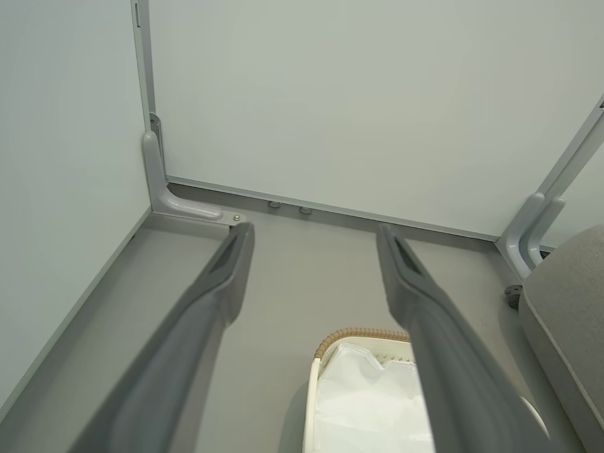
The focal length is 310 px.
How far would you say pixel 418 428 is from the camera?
460 mm

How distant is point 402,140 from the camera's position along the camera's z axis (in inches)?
27.33

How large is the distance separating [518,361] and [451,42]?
66.9 centimetres

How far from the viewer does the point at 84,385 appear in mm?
468

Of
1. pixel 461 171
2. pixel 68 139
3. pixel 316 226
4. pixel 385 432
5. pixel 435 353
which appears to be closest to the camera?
pixel 435 353

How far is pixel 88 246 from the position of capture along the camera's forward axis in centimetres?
47.5

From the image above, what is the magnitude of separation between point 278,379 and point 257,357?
0.052 m

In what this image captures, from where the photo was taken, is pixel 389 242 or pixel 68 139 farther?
pixel 68 139

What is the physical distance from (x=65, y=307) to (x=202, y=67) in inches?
19.49

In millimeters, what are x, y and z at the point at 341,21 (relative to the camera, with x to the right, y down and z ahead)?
(75, -383, 555)

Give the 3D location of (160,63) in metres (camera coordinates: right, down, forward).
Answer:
(-0.288, -0.333, 0.611)

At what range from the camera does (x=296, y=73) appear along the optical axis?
2.014ft

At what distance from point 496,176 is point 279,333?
63.3 centimetres

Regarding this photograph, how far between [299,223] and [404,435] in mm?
533

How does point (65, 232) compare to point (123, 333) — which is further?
point (123, 333)

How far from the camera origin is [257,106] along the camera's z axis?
2.163 ft

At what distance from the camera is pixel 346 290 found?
2.308ft

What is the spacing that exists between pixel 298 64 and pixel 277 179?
10.64 inches

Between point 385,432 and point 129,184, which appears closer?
point 385,432

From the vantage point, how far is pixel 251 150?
72.2 centimetres

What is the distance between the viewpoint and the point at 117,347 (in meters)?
0.520

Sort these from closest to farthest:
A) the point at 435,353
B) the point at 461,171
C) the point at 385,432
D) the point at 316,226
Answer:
the point at 435,353 → the point at 385,432 → the point at 461,171 → the point at 316,226

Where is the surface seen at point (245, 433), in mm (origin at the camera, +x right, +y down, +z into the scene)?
(-83, 308, 461)
